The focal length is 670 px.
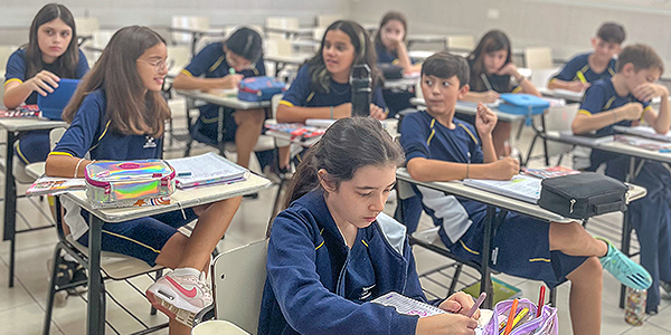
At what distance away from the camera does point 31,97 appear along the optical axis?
3088 mm

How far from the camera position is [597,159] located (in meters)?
3.25

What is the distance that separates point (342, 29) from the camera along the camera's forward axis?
3.29 metres

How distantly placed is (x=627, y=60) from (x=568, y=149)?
0.60 meters

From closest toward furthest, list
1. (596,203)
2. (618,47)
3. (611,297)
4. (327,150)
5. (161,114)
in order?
(327,150) → (596,203) → (161,114) → (611,297) → (618,47)

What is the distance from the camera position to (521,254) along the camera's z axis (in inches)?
86.4

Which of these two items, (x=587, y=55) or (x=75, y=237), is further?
(x=587, y=55)

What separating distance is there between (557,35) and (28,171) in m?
5.81

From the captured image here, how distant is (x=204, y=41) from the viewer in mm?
7129

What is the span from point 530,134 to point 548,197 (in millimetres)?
4602

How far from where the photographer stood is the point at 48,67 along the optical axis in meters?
3.11

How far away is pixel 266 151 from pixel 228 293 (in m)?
2.57

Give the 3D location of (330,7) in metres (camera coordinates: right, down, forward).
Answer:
(-0.07, -2.17, 9.06)

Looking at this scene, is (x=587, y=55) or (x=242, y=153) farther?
(x=587, y=55)

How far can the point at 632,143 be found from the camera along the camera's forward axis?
3020mm

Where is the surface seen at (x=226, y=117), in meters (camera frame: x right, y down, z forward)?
(-0.62, -0.28, 3.79)

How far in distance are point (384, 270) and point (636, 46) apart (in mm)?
2250

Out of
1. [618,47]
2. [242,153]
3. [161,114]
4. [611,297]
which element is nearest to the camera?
[161,114]

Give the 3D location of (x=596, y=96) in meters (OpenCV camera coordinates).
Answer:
(1.26, -0.34, 3.23)

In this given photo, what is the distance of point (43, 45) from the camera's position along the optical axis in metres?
3.04

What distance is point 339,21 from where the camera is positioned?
3.30 metres

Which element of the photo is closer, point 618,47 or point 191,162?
point 191,162

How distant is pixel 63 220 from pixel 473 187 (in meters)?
1.34
